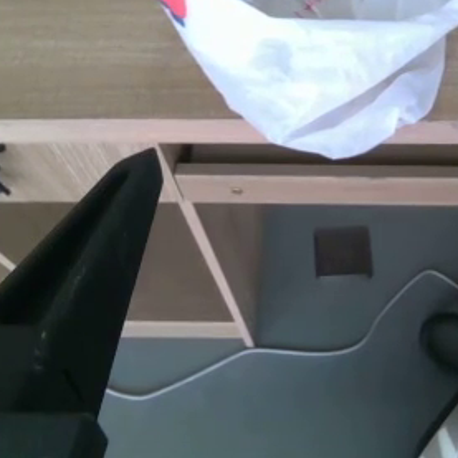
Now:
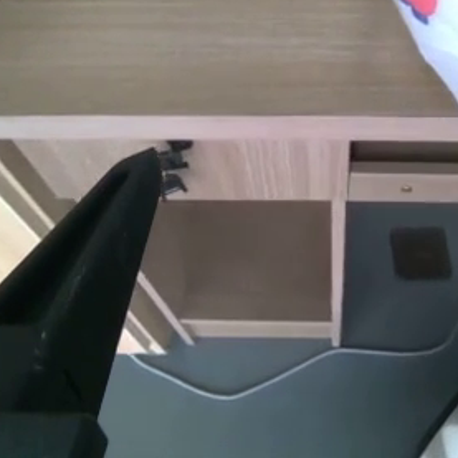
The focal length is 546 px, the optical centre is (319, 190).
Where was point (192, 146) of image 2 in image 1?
[5, 149]
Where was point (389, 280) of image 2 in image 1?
[308, 280]
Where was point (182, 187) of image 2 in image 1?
[4, 190]
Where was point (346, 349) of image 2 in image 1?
[260, 349]
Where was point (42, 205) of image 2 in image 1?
out of view
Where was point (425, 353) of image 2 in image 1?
[339, 352]
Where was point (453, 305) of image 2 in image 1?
[371, 304]
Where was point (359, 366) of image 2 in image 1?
[278, 366]
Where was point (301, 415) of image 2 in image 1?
[210, 415]
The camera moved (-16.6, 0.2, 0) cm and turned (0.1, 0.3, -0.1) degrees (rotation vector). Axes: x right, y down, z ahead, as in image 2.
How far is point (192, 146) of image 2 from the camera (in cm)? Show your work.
Same point in image 1: (5, 149)
Lens distortion: small
Corrected for the turn = (5, 149) rotated by (-0.1, -0.3, 0.1) degrees = (1, 149)
Parallax in x = 1 − 192 = -191 px
Pixels from centre = 1 − 319 = -318 px
Depth = (focal length × move right − pixels from centre × move ahead) ÷ parallax = (546 × (-16.6) − (-318) × 0) ÷ (-191) = (-9063.6 − 0) ÷ (-191) = -9063.6 ÷ (-191) = 47.5 cm
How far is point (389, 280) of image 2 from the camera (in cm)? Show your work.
Same point in image 1: (308, 280)
Lens distortion: small
Corrected for the turn = (308, 280) rotated by (-0.1, -0.3, 0.1) degrees = (305, 281)
Parallax in x = 305 − 389 = -84 px
Pixels from centre = 305 − 319 = -14 px
Depth = (focal length × move right − pixels from centre × move ahead) ÷ parallax = (546 × (-16.6) − (-14) × 0) ÷ (-84) = (-9063.6 − 0) ÷ (-84) = -9063.6 ÷ (-84) = 107.9 cm
